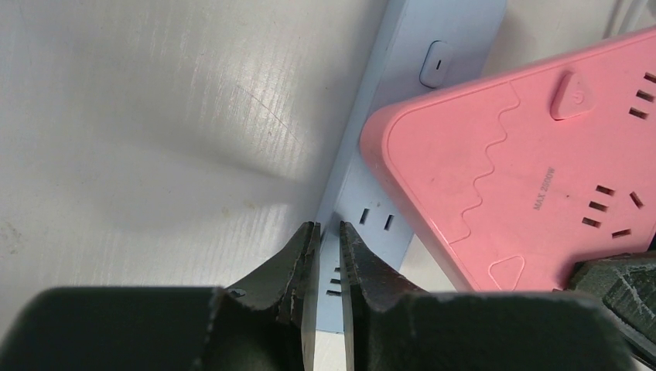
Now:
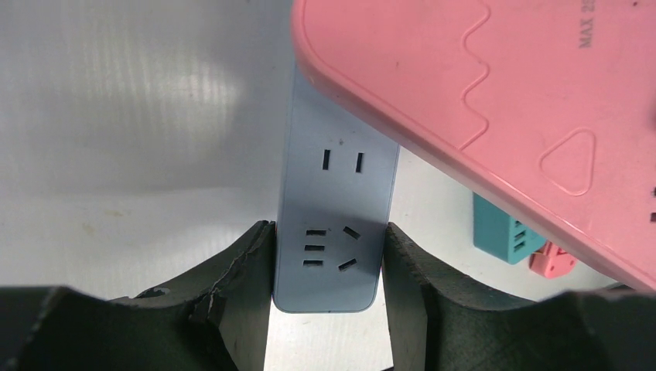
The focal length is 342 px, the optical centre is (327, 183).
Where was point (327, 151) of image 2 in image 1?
moved
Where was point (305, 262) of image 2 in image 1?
moved
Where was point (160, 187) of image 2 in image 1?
[265, 185]
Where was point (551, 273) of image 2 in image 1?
hidden
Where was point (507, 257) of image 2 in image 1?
hidden
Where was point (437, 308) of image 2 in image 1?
on the gripper
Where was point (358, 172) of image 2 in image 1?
moved
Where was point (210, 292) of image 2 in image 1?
on the gripper
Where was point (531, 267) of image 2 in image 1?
hidden
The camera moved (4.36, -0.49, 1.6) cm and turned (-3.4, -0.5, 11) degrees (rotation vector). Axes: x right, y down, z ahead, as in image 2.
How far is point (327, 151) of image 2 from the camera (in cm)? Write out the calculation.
In image 1: it moved, so can't triangulate
Depth ≈ 12.7 cm
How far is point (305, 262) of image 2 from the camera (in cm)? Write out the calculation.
In image 1: it moved, so can't triangulate
Depth ≈ 13.4 cm
